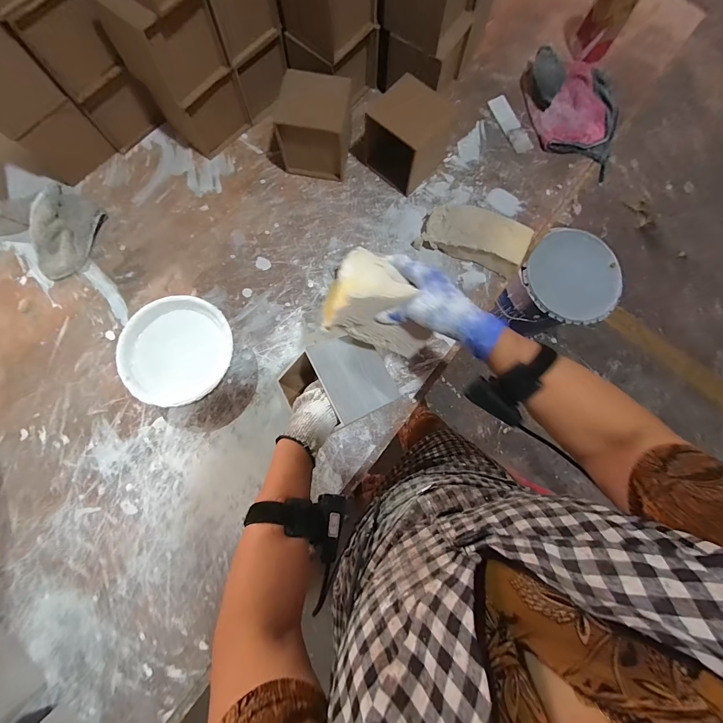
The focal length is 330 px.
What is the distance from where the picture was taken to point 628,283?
1428mm

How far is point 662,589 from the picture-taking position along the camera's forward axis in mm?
165

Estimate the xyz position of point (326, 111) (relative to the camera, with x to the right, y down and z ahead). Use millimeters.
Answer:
(-57, -408, 532)

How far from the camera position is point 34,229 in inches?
22.26

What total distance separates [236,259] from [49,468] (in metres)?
0.460

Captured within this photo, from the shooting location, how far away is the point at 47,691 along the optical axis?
0.469 metres

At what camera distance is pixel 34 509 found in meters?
0.515

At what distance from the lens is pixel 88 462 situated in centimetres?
52.7

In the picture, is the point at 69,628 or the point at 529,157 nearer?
the point at 69,628

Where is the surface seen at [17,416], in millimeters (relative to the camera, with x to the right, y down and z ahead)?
(-567, 91, 538)

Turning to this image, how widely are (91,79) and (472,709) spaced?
86.1 cm

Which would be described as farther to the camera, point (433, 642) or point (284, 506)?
point (284, 506)

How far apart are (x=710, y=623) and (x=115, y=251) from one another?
0.822 m

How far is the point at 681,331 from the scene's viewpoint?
4.322 ft

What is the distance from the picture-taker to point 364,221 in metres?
0.618

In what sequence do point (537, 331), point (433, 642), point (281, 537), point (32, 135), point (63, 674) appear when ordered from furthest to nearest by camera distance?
point (537, 331) > point (32, 135) > point (63, 674) > point (281, 537) > point (433, 642)

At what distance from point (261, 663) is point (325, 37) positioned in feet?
2.625

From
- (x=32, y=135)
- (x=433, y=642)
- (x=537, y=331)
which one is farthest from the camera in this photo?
(x=537, y=331)

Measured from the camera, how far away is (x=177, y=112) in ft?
1.757

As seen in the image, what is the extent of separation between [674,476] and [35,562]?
2.664 feet

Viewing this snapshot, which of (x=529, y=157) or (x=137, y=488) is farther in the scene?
(x=529, y=157)

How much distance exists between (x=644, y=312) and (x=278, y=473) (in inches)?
67.00

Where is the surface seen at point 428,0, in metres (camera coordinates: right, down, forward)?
(0.103, -0.554, 0.501)
